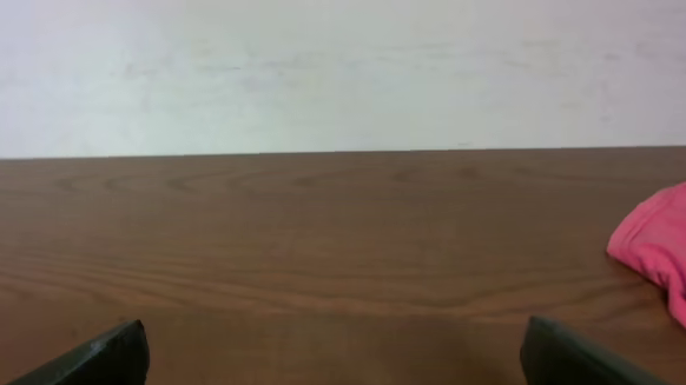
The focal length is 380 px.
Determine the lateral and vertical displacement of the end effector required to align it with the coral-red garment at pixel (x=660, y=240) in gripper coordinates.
right 0.296 metres, down 0.096 metres
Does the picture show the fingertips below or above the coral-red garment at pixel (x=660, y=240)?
below
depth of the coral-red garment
0.342 metres
